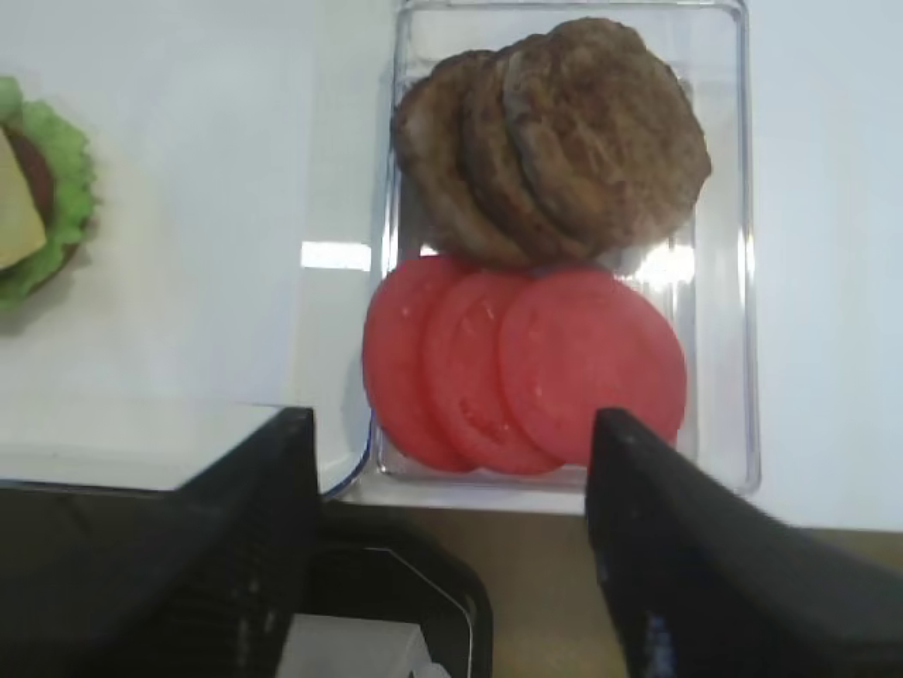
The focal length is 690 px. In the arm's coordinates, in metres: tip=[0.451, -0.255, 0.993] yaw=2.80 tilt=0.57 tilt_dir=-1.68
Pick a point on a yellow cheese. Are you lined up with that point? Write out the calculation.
Yellow cheese: at (23, 236)
Spot straight below the gripper: (502, 449)
Gap right in the image ~ -0.180 m
Gap up in the image ~ 0.078 m
Image right, in the arm's axes = (cos(yaw), sin(yaw)) = (cos(2.80), sin(2.80)) = (-0.942, 0.335)
Image up, in the arm's axes = (-sin(yaw), cos(yaw)) = (-0.335, -0.942)
Move = gap right * image right + gap up * image up = -0.180 * (-0.942, 0.335) + 0.078 * (-0.335, -0.942) = (0.143, -0.134) m
Target = tip + move = (0.451, -0.255) + (0.143, -0.134) = (0.594, -0.389) m
Distance to move = sqrt(0.143**2 + (-0.134)**2) = 0.196 m
Lined up (within 0.02 m)? 0.196 >= 0.02, so no
